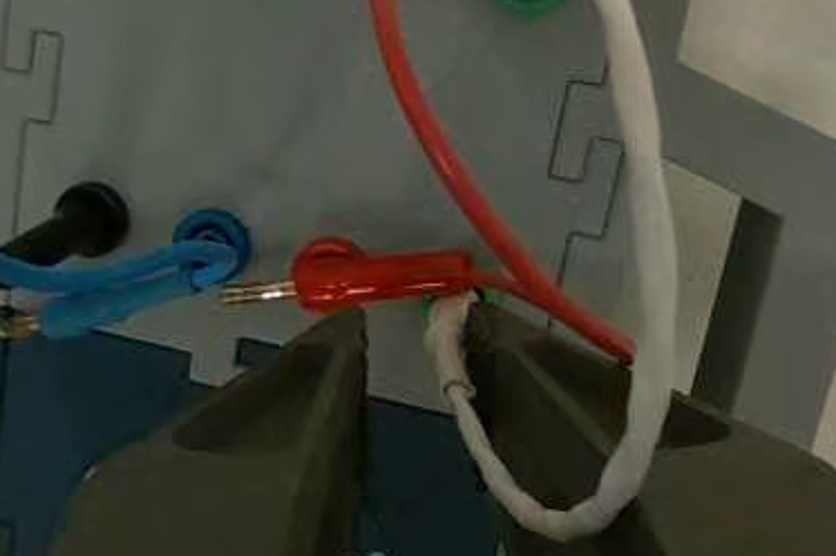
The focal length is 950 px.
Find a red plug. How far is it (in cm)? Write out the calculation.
Position in the image: (338, 275)
Endpoints: (223, 291), (466, 254)
Size in the image = sqrt((466 - 223)^2 + (291 - 254)^2) = 246 px
Physical size ≈ 4.2 cm
Distance from the camera = focal length * physical size / size in the image = 950 * 4.2 / 246 = 16.2 cm
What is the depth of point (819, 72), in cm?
22.6
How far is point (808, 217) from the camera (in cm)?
15.0
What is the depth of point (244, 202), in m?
0.166
